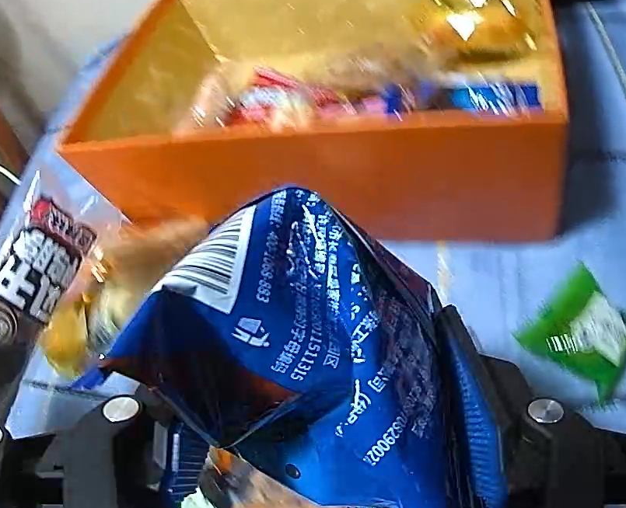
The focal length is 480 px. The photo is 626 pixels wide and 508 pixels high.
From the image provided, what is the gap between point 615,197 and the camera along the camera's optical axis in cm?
26.2

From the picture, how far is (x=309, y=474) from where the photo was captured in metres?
0.096

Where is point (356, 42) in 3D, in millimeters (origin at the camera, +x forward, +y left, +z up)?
(411, -39, 195)

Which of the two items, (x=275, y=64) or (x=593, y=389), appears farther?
(x=275, y=64)

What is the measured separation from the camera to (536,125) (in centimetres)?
18.1

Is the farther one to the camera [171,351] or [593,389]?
[593,389]

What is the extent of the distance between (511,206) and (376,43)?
9.49 inches

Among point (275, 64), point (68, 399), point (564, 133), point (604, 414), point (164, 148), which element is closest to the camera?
point (564, 133)

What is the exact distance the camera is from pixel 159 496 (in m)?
0.070

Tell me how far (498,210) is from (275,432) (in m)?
0.192

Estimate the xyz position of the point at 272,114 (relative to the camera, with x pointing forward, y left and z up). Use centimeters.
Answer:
(36.7, 3.3, 11.0)

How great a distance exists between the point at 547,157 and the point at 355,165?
0.312ft

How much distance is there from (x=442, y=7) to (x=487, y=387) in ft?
1.114

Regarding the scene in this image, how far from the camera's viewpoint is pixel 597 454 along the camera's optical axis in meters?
0.064

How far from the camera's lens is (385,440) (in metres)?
0.083

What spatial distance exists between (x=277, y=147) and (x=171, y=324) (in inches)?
6.63

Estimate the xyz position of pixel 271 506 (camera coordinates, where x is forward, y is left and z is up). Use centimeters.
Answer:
(22.2, 2.2, -13.0)

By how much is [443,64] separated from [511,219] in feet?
0.525

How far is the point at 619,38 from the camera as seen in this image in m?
0.318

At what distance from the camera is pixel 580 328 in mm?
209

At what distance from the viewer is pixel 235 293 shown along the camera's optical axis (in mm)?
87

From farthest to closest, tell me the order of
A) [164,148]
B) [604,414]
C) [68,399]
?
[68,399] > [164,148] > [604,414]
